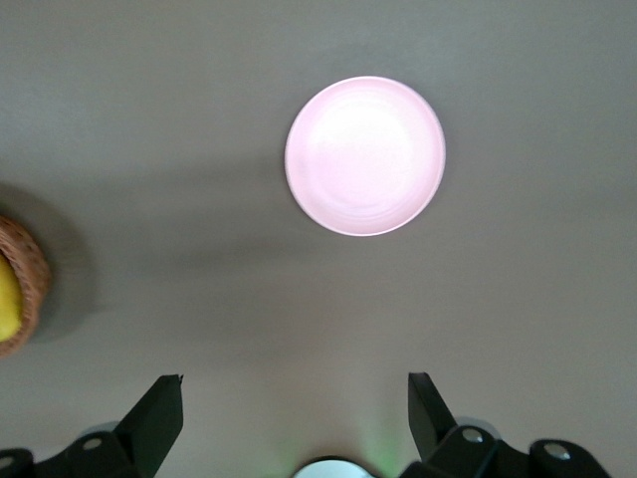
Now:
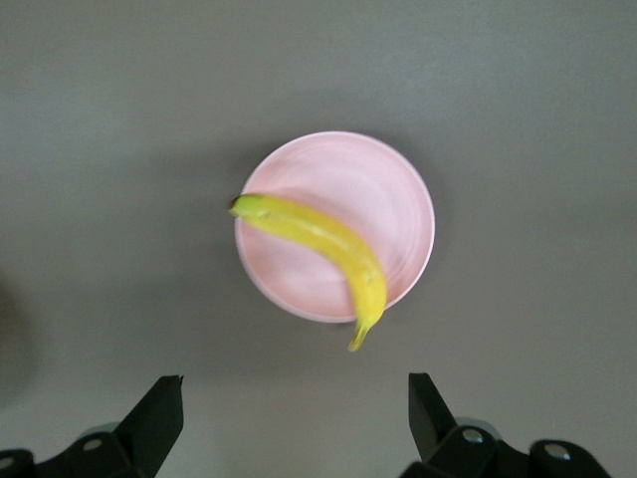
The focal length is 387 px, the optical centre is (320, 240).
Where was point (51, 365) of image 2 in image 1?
[107, 296]
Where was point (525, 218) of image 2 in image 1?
[513, 151]
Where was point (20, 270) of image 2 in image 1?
[84, 206]
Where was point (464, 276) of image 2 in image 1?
[466, 201]
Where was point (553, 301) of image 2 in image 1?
[536, 220]
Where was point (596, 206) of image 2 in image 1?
[567, 141]
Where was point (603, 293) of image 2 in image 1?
[573, 213]
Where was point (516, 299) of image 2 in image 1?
[506, 220]
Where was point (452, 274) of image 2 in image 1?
[456, 199]
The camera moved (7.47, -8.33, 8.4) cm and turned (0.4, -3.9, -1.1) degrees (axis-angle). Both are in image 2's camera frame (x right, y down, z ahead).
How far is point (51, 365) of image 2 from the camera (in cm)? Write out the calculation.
Match in image 1: (107, 296)
Lens distortion: small
With the camera's turn undone = (107, 296) rotated by (-0.4, 3.9, 1.1) degrees = (139, 293)
Shift in x = 139 - 51 = 88 px
Pixels from centre = 139 - 320 = -181 px
Depth = (focal length * move right - pixels from centre * move ahead) / shift = (387 * 7.47 - (-181) * 8.4) / 88 = (2890.89 - (-1520.4)) / 88 = 4411.29 / 88 = 50.1 cm
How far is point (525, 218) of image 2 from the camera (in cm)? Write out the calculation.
Match in image 1: (513, 151)
Lens distortion: small
With the camera's turn undone = (513, 151) rotated by (-0.4, 3.9, 1.1) degrees = (549, 155)
Shift in y = 155 - 218 = -63 px
Pixels from centre = 155 - 240 = -85 px
Depth = (focal length * move down - pixels from centre * move ahead) / shift = (387 * (-8.33) - (-85) * 8.4) / (-63) = (-3223.71 - (-714)) / (-63) = -2509.71 / (-63) = 39.8 cm
